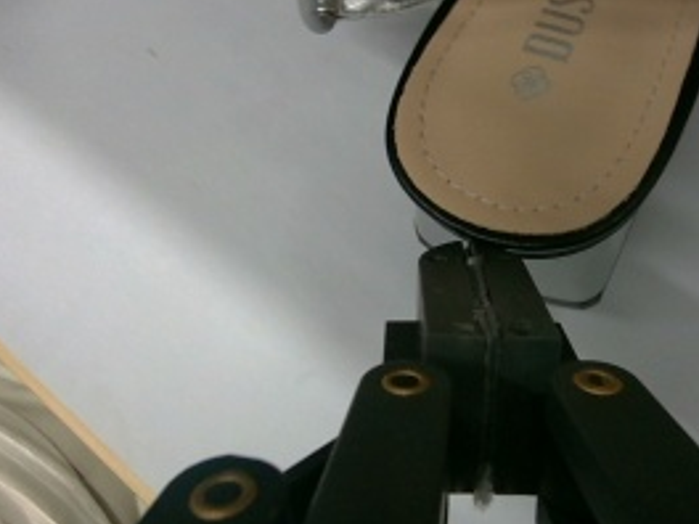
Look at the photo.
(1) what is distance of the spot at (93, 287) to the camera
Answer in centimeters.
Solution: Approximately 21 cm.
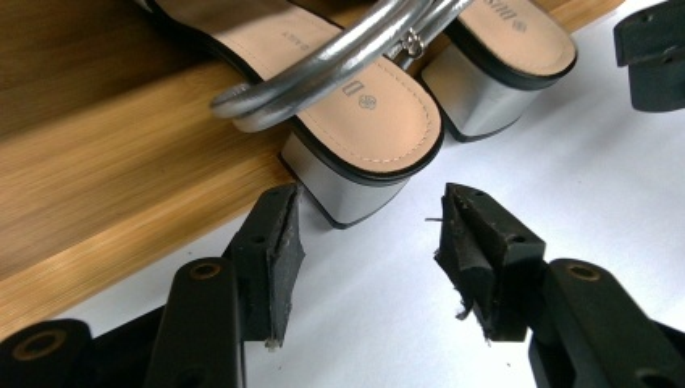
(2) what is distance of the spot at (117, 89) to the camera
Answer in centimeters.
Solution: Approximately 17 cm.
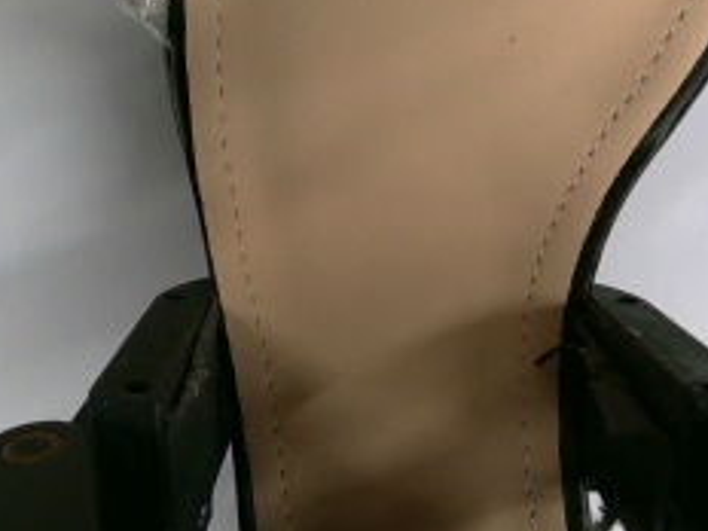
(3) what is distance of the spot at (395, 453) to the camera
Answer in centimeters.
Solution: Approximately 9 cm.
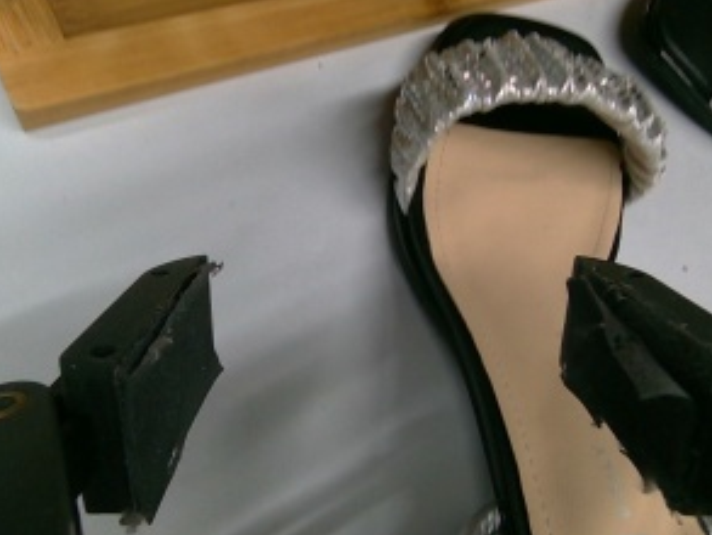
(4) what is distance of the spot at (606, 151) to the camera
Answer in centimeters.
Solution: Approximately 19 cm.
